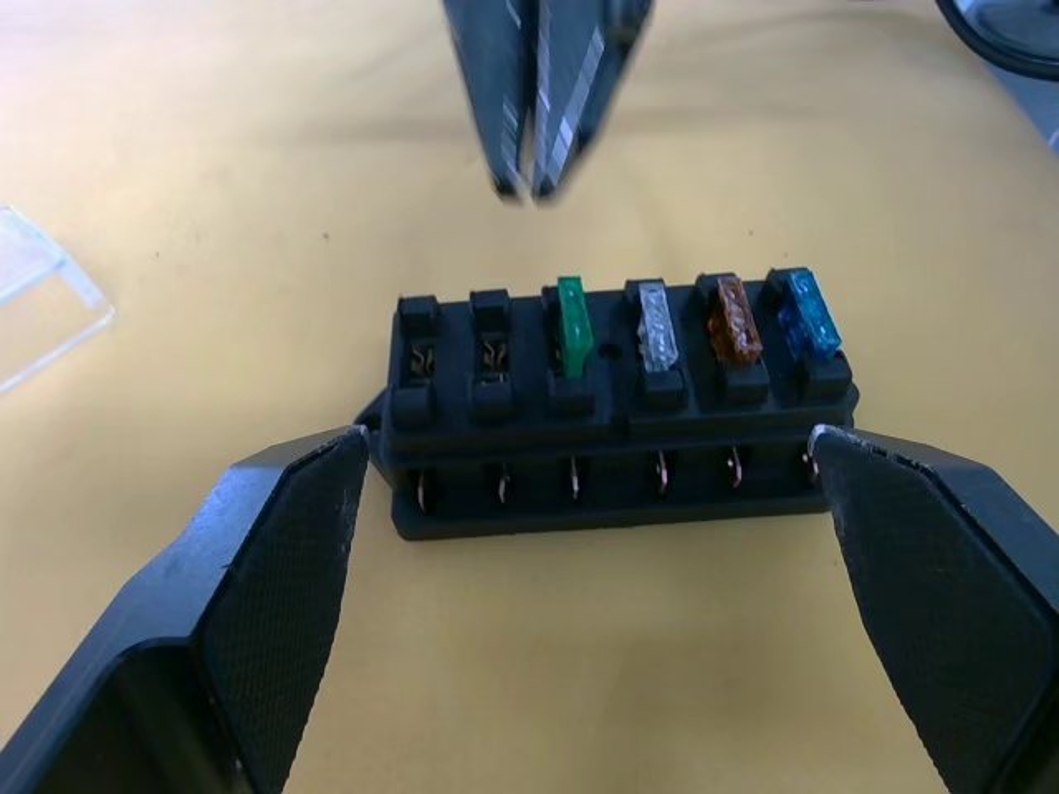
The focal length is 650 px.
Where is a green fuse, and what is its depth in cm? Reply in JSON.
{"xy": [575, 343], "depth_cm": 12.8}
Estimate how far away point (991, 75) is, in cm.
24.1
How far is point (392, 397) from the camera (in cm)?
12.7
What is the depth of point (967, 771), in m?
0.066
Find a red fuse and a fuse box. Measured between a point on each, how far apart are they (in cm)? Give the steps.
Red fuse: at (730, 323), depth ≈ 12.9 cm
Fuse box: at (652, 401), depth ≈ 12.4 cm
Difference across the image ≈ 2.3 cm
Depth difference = 12.9 − 12.4 = 0.5 cm
Straight-line distance = √(difference across the image² + depth difference²) = √(2.3² + 0.5²) = 2.4 cm
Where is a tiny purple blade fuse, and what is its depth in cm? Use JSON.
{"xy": [806, 323], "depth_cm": 12.8}
